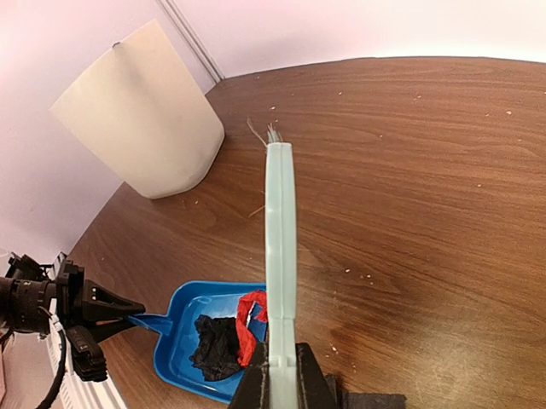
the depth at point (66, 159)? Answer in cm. ~60.7 cm
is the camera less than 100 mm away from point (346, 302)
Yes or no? No
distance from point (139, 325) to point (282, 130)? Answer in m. ~0.361 m
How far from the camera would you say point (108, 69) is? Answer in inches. ~12.5 in
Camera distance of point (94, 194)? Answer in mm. ~682 mm
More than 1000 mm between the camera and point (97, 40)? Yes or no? No
